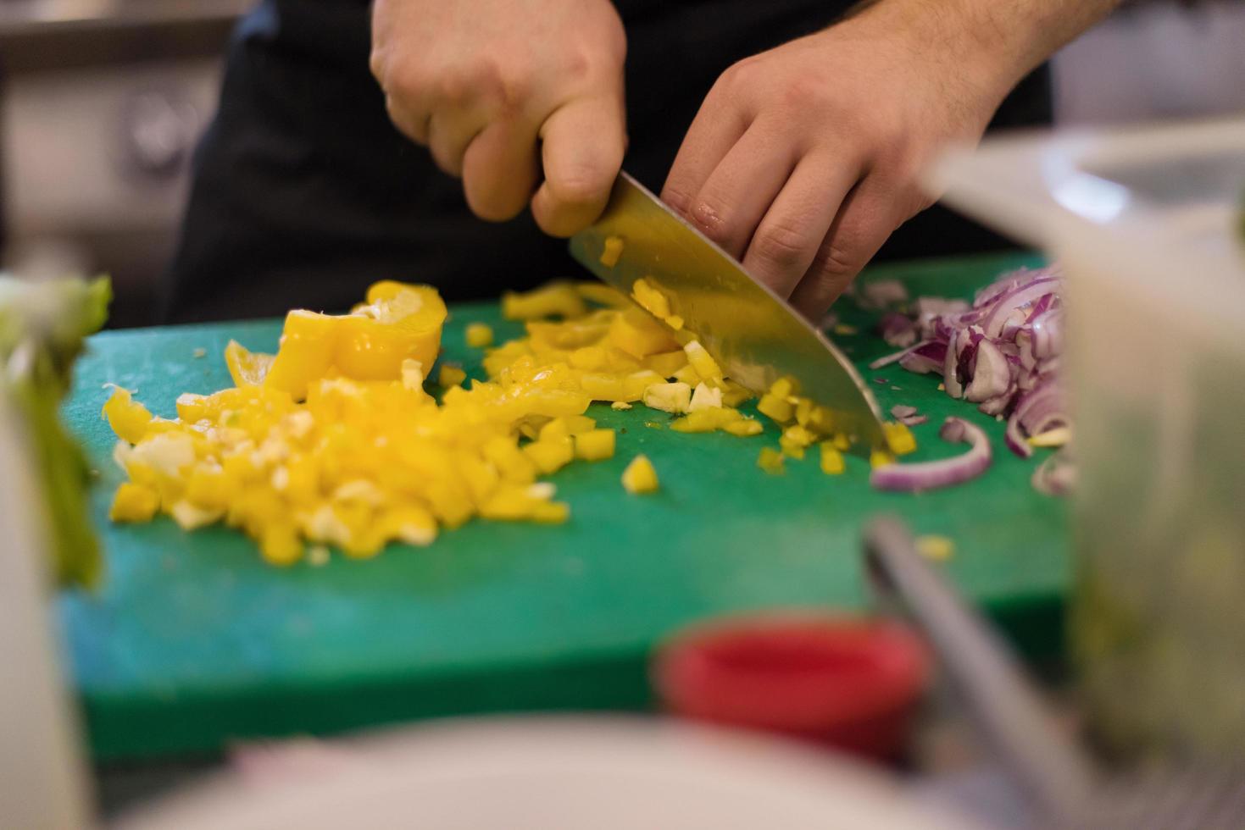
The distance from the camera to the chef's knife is 84.6 cm.
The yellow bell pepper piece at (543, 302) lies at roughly 101.6 cm from the camera.
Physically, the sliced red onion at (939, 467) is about 4.9 cm in length.
